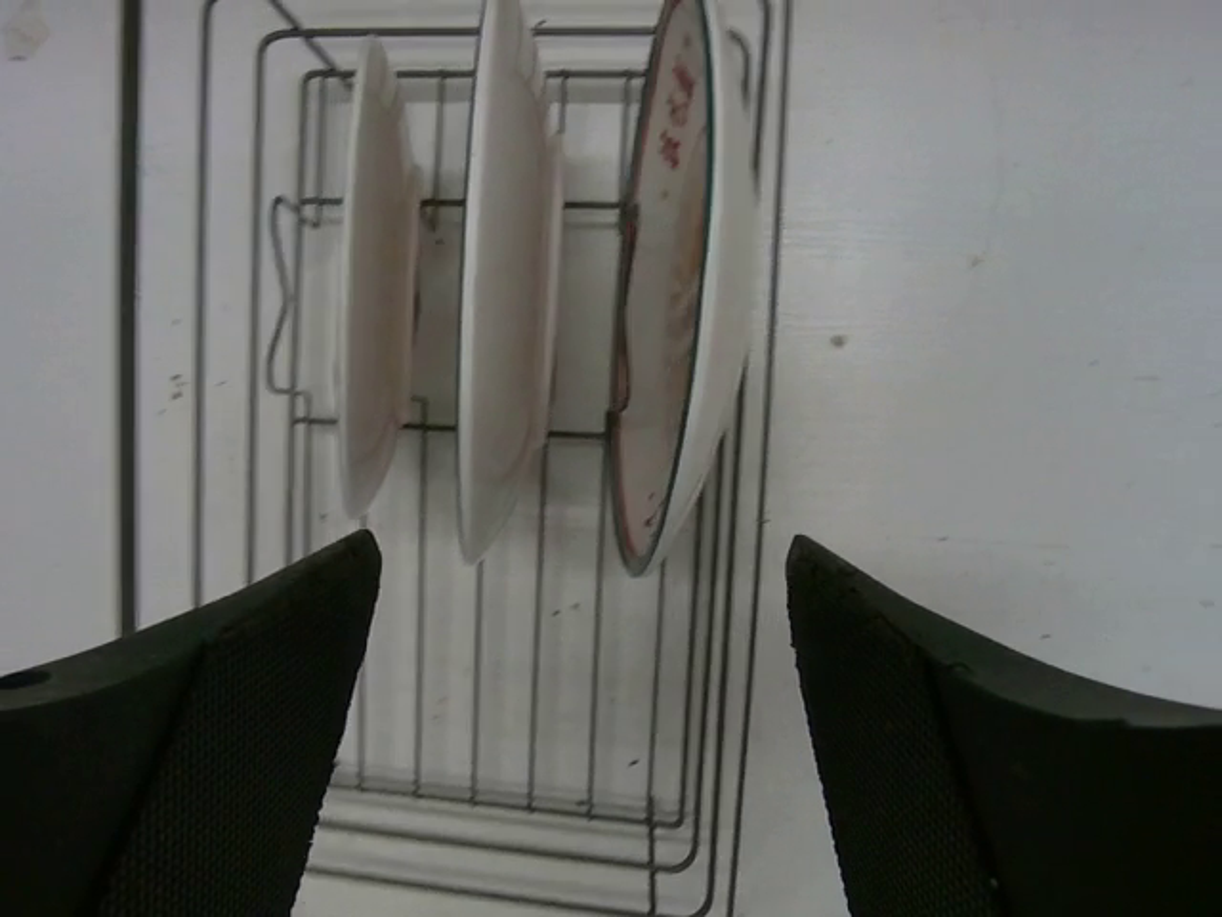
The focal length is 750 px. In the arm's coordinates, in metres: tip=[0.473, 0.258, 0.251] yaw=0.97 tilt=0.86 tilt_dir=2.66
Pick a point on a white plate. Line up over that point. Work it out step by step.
White plate: at (384, 186)
Going straight down, the gripper lands at: (663, 487)
Offset right in the image ≈ -0.082 m
Offset up in the image ≈ 0.105 m
Image right, in the arm's axes = (cos(yaw), sin(yaw)) = (cos(0.97), sin(0.97)) = (0.565, 0.825)
Image up, in the arm's axes = (-sin(yaw), cos(yaw)) = (-0.825, 0.565)
Move = offset right × image right + offset up × image up = -0.082 × (0.565, 0.825) + 0.105 × (-0.825, 0.565) = (-0.133, -0.008) m
Target = tip + move = (0.473, 0.258) + (-0.133, -0.008) = (0.340, 0.250) m
Distance to move = √((-0.133)² + (-0.008)²) = 0.133 m
Already lined up (within 0.02 m)? 0.133 ≥ 0.02, so no
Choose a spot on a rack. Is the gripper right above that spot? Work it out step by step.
Rack: at (545, 749)
Going straight down, the gripper lands at: (663, 487)
Offset right in the image ≈ -0.062 m
Offset up in the image ≈ -0.142 m
Image right, in the arm's axes = (cos(yaw), sin(yaw)) = (cos(0.97), sin(0.97)) = (0.565, 0.825)
Image up, in the arm's axes = (-sin(yaw), cos(yaw)) = (-0.825, 0.565)
Move = offset right × image right + offset up × image up = -0.062 × (0.565, 0.825) + (-0.142) × (-0.825, 0.565) = (0.082, -0.131) m
Target = tip + move = (0.473, 0.258) + (0.082, -0.131) = (0.555, 0.127) m
Distance to move = √(0.082² + (-0.131)²) = 0.155 m
Lined up (within 0.02 m)? 0.155 ≥ 0.02, so no
